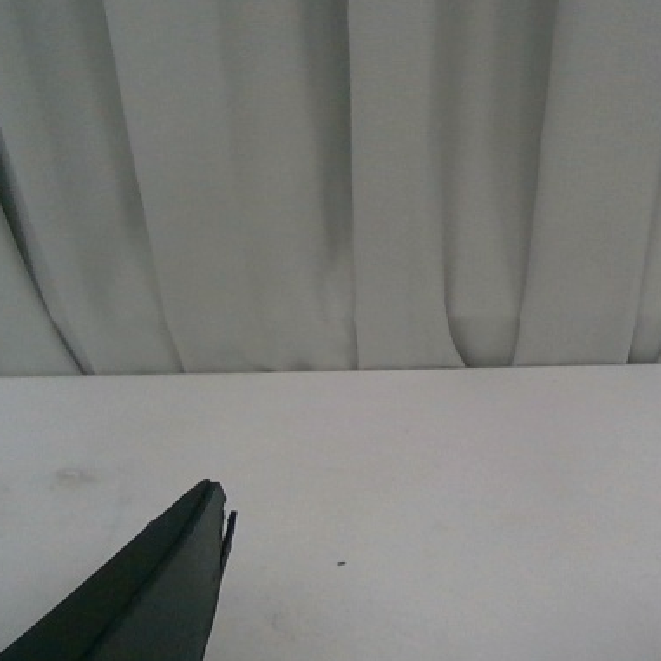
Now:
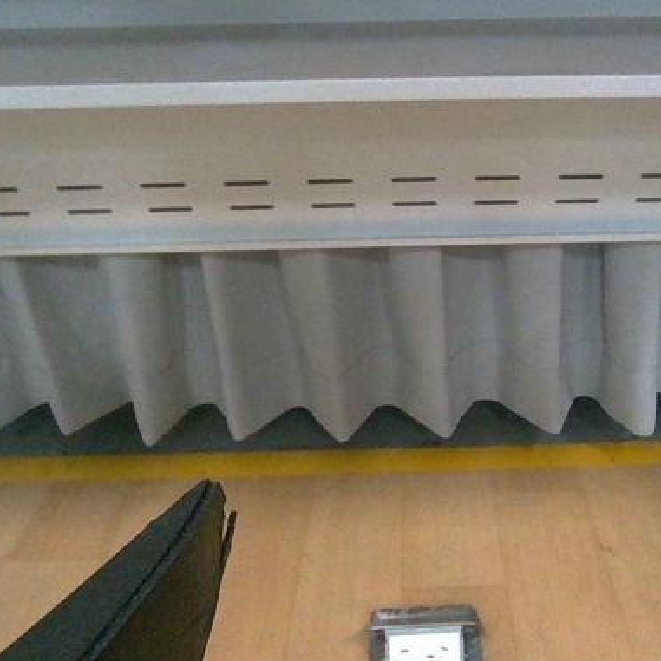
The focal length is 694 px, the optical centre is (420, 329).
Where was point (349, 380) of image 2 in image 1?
hidden
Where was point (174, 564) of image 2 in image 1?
on the gripper
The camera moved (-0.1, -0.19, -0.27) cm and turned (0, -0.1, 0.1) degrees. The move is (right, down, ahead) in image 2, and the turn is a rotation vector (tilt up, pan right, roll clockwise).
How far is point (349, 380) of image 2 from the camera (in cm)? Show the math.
Match in image 1: hidden, so can't triangulate
Estimated depth ≈ 89.3 cm
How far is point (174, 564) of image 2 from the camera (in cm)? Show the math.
Match in image 1: it moves with the camera, so can't triangulate
Estimated depth ≈ 8.2 cm
